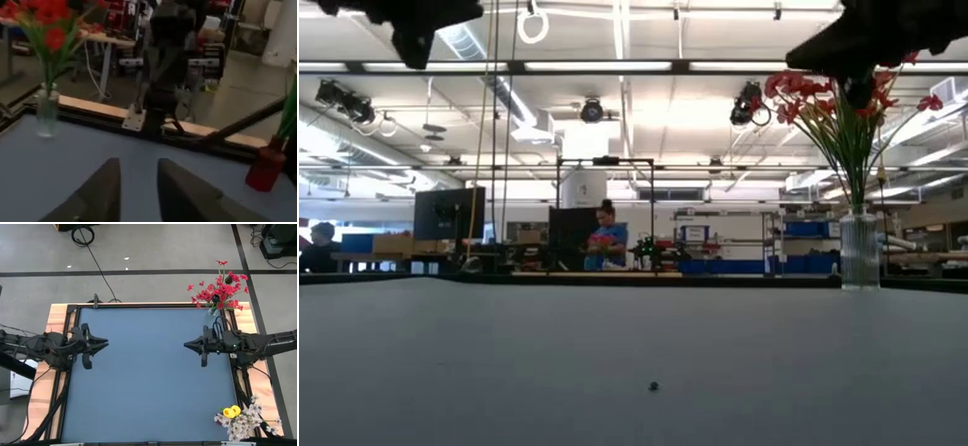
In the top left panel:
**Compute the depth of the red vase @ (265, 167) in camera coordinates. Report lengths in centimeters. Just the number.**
60.3

